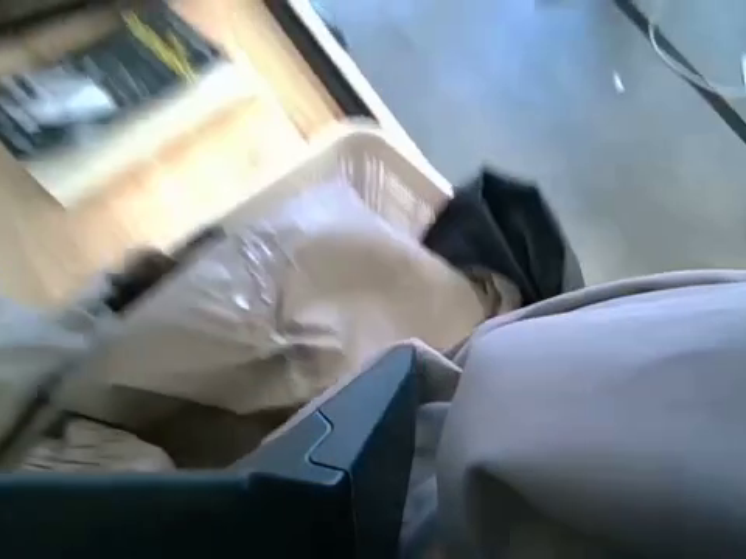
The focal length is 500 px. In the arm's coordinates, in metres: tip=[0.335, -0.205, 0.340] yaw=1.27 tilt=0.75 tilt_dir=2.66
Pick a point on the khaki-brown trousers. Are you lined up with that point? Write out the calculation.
Khaki-brown trousers: pixel (684, 406)
Where the gripper would land if lowered straight down: (383, 450)
Offset right in the picture ≈ 0.020 m
Offset up in the picture ≈ -0.013 m, after correcting for the viewing angle (in raw pixels, the point is above the landing spot)
Picture right, in the arm's axes = (cos(yaw), sin(yaw)) = (cos(1.27), sin(1.27)) = (0.296, 0.955)
Picture up, in the arm's axes = (-sin(yaw), cos(yaw)) = (-0.955, 0.296)
Move = offset right × picture right + offset up × picture up = 0.020 × (0.296, 0.955) + (-0.013) × (-0.955, 0.296) = (0.018, 0.015) m
New position = tip + move = (0.335, -0.205) + (0.018, 0.015) = (0.353, -0.190) m
Length of the move = √(0.018² + 0.015²) = 0.023 m
Lined up (within 0.02 m)? 0.023 ≥ 0.02, so no
